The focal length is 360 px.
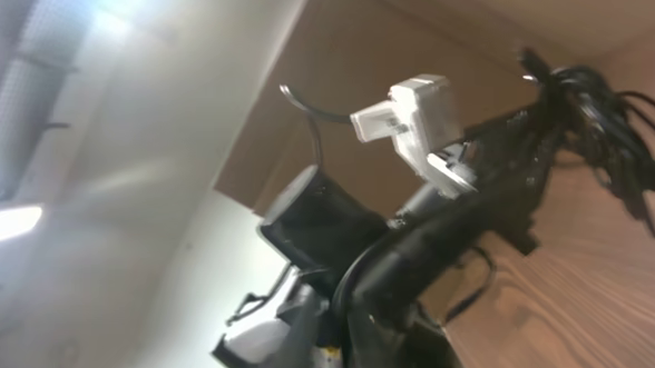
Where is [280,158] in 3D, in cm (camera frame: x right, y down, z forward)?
(-13.3, -7.3, 102.2)

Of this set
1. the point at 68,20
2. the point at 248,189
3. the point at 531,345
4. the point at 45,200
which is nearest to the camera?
the point at 531,345

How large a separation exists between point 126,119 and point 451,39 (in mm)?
2223

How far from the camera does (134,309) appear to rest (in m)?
2.545

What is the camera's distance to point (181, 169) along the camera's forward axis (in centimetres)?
241.0

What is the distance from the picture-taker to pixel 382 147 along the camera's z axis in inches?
38.23

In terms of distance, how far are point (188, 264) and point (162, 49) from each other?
1.431 meters

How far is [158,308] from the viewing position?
2.526 meters

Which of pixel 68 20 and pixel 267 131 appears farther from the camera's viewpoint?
pixel 68 20

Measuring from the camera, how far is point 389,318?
25.5cm

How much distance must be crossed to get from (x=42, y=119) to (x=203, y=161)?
3.505 feet

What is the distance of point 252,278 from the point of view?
7.999 feet

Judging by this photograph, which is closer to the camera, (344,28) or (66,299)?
(344,28)

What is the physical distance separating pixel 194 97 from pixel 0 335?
2.272m

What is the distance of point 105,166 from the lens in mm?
2454

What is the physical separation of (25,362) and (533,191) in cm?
362.3

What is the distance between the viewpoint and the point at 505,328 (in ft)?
2.262

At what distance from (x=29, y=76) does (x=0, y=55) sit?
189mm

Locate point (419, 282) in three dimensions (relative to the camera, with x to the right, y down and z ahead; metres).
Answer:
(0.064, 0.069, 0.251)

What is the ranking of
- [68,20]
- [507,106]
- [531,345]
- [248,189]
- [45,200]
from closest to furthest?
[531,345], [507,106], [248,189], [68,20], [45,200]

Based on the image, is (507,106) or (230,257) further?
(230,257)

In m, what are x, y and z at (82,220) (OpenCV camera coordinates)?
(-1.683, 0.252, 2.507)

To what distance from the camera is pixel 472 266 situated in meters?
0.943
